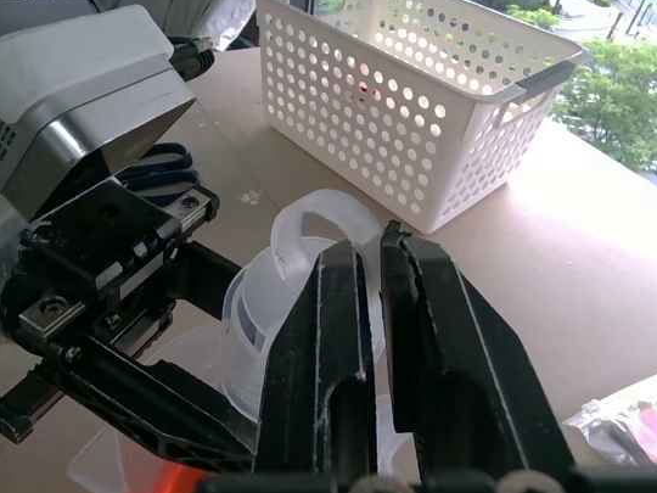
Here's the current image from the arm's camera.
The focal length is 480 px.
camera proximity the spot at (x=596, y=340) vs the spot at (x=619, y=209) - The spot at (x=596, y=340)
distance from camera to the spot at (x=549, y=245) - 17.6 inches
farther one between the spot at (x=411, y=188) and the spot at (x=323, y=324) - The spot at (x=411, y=188)
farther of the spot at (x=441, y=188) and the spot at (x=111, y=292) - The spot at (x=441, y=188)
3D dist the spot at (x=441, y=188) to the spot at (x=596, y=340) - 6.5 inches
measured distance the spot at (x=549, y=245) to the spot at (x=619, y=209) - 4.6 inches
